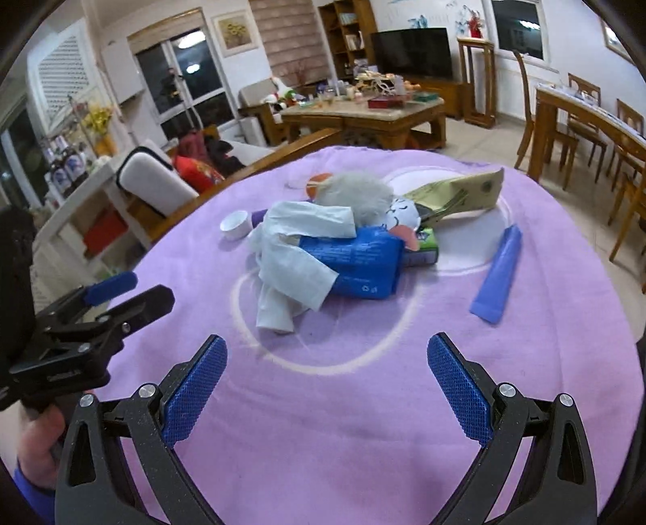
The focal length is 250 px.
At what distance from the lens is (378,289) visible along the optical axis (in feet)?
0.568

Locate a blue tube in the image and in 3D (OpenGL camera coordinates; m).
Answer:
[499, 275], at (0.131, -0.003, -0.156)

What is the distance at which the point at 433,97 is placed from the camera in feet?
4.809

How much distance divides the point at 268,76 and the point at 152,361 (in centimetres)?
374.6

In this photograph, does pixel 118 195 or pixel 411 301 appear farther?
pixel 118 195

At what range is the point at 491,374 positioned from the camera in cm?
11.7

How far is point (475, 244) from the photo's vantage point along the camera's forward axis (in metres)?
0.190

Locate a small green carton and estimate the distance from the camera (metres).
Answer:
(426, 248), 0.177 metres

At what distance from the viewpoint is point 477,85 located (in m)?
1.903

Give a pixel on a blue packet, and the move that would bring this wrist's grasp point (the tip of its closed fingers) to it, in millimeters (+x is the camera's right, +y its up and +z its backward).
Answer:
(355,263), offset (20, 42, -39)

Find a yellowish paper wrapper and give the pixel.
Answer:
(476, 193)

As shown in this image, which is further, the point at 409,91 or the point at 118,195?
the point at 409,91

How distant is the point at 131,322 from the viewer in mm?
108

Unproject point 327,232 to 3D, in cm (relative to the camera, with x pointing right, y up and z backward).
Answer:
(0.2, 2.7, -17.6)

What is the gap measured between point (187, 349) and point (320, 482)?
152 mm

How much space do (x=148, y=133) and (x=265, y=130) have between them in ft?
4.884

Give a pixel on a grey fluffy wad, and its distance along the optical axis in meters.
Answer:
[355, 194], 0.182 meters

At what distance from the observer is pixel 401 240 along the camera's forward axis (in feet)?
0.544

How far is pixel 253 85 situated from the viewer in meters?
2.512

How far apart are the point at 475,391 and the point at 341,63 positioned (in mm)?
4451

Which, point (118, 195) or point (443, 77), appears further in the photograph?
point (443, 77)

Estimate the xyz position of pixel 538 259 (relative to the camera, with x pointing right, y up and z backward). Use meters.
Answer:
(0.183, 0.010, -0.156)
